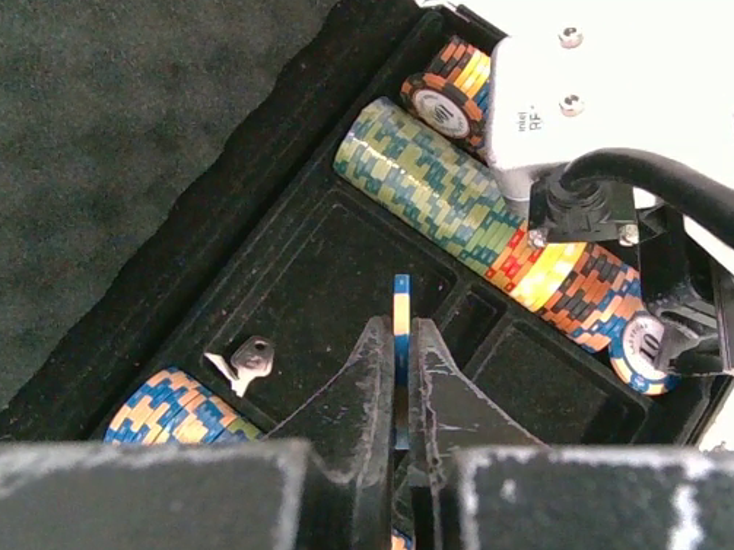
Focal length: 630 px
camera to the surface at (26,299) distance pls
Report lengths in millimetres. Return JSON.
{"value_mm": 234}

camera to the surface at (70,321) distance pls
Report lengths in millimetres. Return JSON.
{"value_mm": 250}

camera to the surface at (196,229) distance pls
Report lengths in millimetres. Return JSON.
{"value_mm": 257}

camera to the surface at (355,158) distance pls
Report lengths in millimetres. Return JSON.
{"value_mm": 262}

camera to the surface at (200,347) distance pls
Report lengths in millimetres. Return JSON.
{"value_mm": 263}

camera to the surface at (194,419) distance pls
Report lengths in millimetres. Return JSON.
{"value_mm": 243}

